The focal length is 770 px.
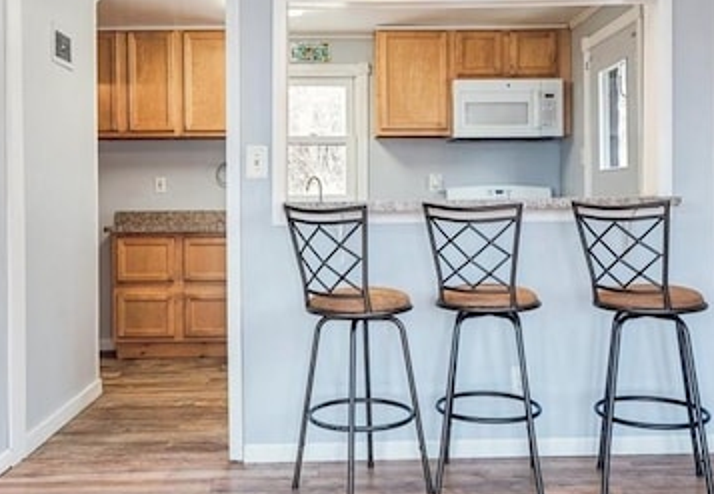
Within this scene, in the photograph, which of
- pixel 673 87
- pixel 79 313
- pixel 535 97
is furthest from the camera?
pixel 535 97

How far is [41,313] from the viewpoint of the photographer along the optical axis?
3.40 meters

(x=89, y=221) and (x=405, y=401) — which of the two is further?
(x=89, y=221)

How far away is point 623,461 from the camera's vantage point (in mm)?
3084

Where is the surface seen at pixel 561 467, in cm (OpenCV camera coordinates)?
(79, 84, 302)

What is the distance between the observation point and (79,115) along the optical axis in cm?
389

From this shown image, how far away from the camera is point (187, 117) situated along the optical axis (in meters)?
5.11

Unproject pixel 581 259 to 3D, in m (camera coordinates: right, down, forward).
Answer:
(0.90, 0.05, 3.09)

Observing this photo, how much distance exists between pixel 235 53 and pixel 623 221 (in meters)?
1.63

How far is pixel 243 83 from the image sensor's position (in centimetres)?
303

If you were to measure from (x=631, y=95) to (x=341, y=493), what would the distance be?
8.90ft

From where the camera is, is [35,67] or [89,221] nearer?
[35,67]

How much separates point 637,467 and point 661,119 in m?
1.36

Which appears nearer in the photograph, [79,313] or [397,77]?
[79,313]

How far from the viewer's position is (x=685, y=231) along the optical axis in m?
3.07

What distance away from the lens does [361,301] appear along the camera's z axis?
2.68 metres

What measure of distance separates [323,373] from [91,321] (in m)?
1.62

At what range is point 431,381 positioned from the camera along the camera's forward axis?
3125 mm

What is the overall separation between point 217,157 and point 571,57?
2529 millimetres

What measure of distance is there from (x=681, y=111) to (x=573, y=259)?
73 centimetres

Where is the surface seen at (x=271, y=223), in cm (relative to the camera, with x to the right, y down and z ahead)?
(-34, -10, 305)

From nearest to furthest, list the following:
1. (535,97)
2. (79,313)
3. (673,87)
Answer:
(673,87) → (79,313) → (535,97)

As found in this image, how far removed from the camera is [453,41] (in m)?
5.14
